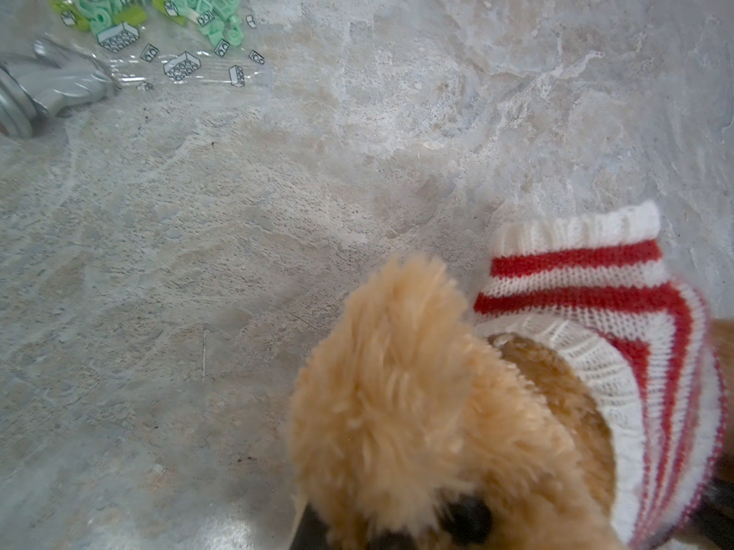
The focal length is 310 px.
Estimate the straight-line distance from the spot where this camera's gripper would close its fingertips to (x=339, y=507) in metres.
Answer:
0.027

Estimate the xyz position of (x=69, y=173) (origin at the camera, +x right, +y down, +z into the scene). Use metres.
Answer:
(-0.145, -0.046, 0.144)

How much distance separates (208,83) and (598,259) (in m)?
0.211

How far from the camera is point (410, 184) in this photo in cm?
22.0

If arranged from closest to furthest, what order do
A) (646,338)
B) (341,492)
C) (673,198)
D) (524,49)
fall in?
(341,492) → (646,338) → (524,49) → (673,198)

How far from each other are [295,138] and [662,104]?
0.421m

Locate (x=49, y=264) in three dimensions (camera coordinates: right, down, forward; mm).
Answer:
(-147, -5, 134)

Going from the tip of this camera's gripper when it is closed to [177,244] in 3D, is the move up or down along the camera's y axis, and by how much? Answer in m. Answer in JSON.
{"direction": "up", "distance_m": 0.071}

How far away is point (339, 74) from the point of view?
0.706 ft

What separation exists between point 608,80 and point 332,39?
11.66 inches

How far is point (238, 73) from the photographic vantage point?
186 millimetres

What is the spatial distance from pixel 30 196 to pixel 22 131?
2.6 centimetres

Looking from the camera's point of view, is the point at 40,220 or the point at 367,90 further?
the point at 367,90

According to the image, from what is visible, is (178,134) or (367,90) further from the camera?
(367,90)

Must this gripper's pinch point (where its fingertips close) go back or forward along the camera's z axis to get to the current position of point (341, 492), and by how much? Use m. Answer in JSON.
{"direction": "back", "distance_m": 0.028}

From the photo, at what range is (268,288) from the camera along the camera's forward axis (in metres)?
0.169

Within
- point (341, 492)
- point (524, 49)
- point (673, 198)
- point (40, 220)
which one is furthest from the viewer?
point (673, 198)

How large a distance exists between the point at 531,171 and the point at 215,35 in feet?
0.807

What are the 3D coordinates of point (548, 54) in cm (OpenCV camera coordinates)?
(16.8, -19.1, 30.8)

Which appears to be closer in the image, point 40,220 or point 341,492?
point 341,492

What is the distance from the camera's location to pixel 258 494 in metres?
0.147

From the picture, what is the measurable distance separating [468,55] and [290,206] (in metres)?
0.200

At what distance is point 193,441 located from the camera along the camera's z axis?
141 millimetres

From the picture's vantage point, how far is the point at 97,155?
0.493 feet

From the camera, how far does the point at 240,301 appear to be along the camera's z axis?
0.162m

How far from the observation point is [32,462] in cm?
11.8

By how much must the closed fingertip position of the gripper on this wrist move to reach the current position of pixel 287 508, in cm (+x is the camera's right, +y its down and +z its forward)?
(-3.5, 5.7, 6.0)
